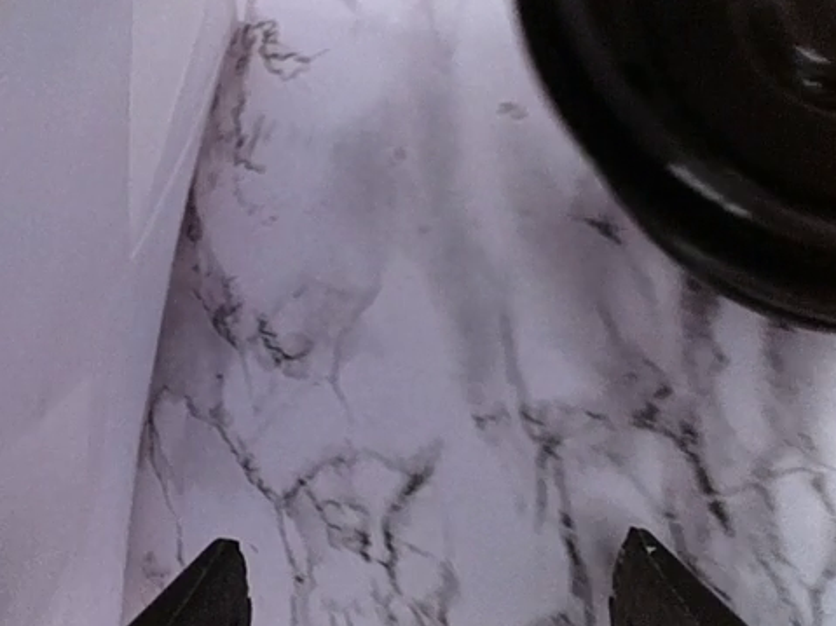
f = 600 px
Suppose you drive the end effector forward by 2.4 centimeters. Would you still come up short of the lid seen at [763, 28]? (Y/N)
N.

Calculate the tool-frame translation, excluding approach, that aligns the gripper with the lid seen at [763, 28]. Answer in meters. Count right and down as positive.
+0.044, -0.087

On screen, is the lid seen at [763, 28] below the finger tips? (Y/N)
N.

